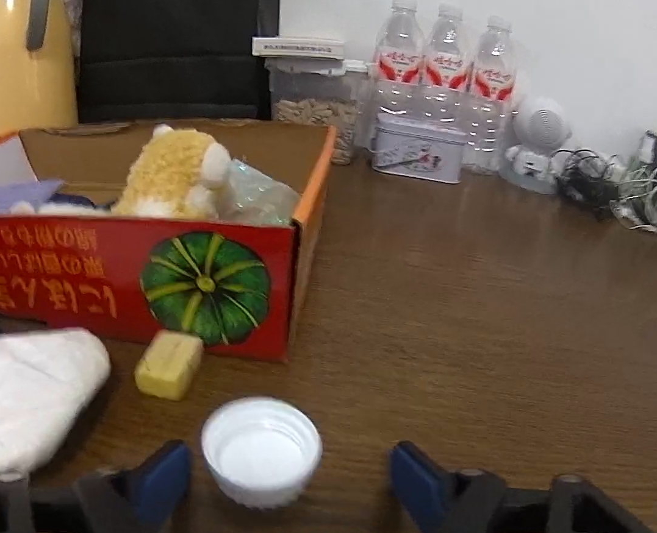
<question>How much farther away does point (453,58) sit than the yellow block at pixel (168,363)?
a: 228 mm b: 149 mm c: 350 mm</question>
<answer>c</answer>
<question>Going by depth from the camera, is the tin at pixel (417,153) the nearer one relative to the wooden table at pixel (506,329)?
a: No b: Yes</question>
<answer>a</answer>
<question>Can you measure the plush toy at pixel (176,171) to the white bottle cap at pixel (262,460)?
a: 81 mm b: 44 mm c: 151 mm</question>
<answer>c</answer>
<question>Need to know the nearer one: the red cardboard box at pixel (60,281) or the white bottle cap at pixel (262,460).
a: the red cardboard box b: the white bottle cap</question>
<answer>b</answer>
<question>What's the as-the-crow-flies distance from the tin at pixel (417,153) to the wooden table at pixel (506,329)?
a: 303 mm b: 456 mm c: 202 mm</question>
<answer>a</answer>
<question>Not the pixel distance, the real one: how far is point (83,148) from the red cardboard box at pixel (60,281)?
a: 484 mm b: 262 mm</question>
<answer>b</answer>
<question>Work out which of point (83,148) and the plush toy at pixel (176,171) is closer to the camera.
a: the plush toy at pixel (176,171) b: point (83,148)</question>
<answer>a</answer>
